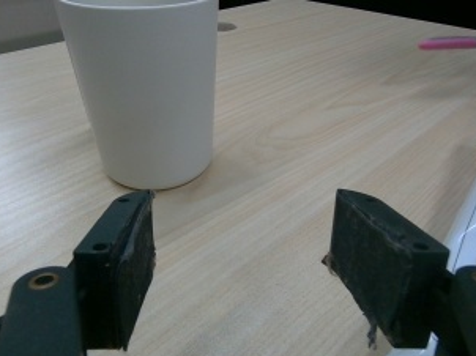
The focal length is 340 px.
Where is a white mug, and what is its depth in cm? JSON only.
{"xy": [141, 43], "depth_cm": 14.0}
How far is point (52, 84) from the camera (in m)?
0.320
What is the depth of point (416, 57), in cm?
37.8
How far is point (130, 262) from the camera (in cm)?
7.6
